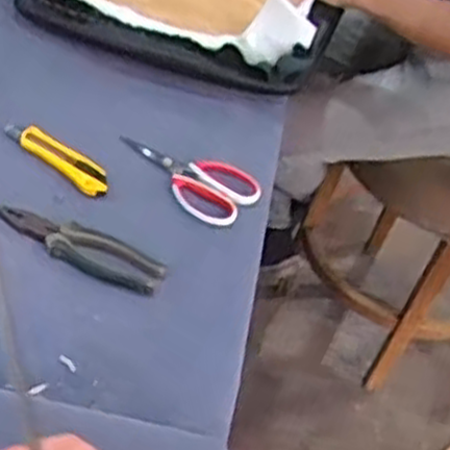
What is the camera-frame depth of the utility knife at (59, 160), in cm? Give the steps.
Edge pixels: (11, 124), (106, 194)
True size across the line of sight ≈ 14.2 cm
Size in pixels = sqrt((106 - 11)^2 + (194 - 124)^2) = 118 px
Focal length ≈ 830 px
Depth = focal length * true size / size in pixels = 830 * 14.2 / 118 = 99.9 cm
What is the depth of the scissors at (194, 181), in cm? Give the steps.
Edge pixels: (121, 140), (260, 186)
True size across the line of sight ≈ 17.8 cm
Size in pixels = sqrt((260 - 121)^2 + (186 - 140)^2) = 146 px
Depth = focal length * true size / size in pixels = 830 * 17.8 / 146 = 101.2 cm
